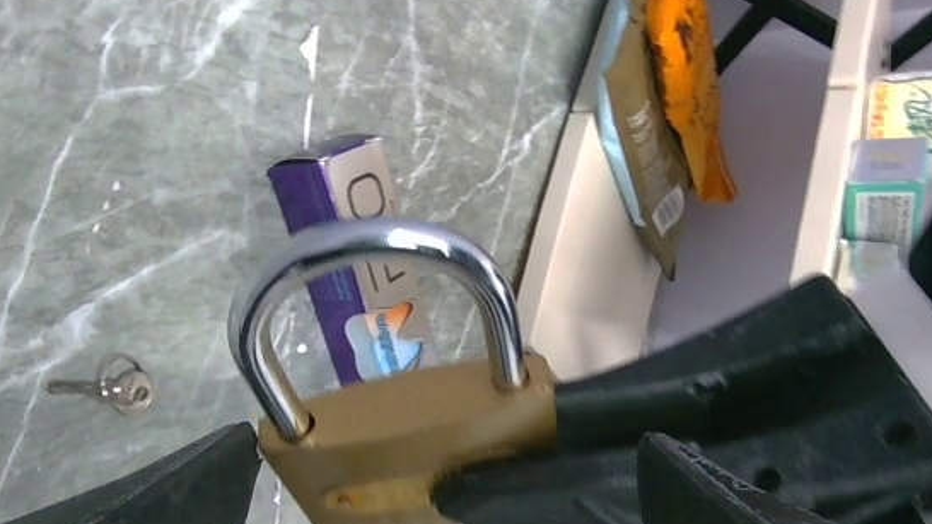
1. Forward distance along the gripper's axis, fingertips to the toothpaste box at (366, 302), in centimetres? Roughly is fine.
17 centimetres.
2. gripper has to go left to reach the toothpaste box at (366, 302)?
Yes.
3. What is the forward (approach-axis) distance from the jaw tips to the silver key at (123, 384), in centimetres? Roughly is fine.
9 centimetres.
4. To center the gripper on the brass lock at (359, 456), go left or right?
Left.
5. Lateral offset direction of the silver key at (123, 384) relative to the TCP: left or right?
Left.
